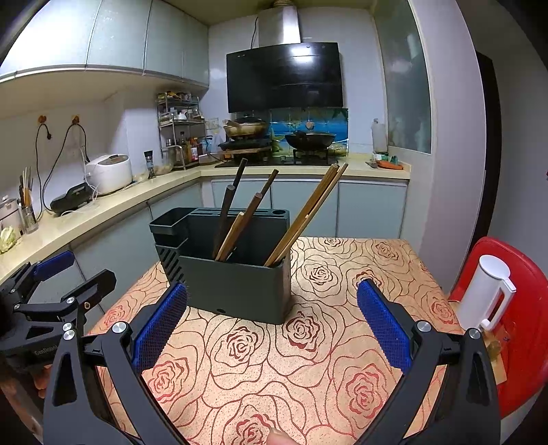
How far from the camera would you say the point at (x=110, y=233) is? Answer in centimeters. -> 63.1 cm
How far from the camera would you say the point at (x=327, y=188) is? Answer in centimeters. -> 24.2 cm
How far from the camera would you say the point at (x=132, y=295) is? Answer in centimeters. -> 36.4 cm
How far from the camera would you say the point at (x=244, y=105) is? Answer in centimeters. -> 138.9 cm
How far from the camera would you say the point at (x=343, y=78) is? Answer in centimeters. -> 123.2 cm
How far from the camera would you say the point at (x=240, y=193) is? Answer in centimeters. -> 120.5 cm
